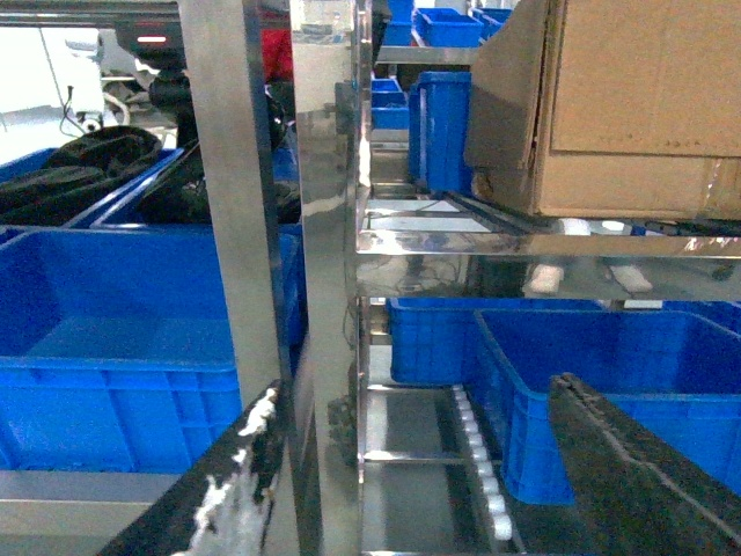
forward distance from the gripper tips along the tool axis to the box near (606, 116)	31.0 centimeters
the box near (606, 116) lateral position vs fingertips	17.1 centimeters to the right
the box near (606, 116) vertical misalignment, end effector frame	0.1 centimeters up
